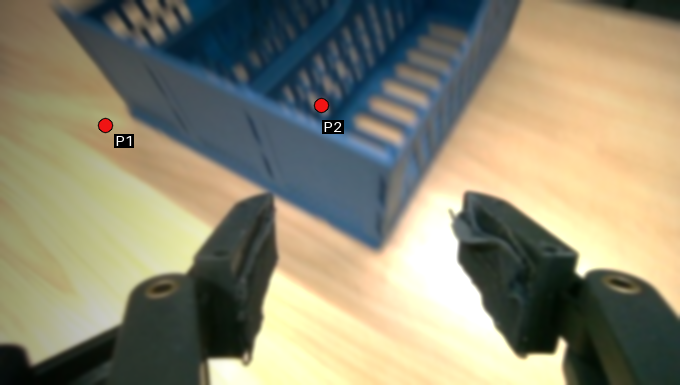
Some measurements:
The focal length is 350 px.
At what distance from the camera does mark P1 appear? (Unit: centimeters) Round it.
30cm.
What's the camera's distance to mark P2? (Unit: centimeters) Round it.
30cm or so.
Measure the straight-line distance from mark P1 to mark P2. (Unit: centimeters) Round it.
About 19cm apart.
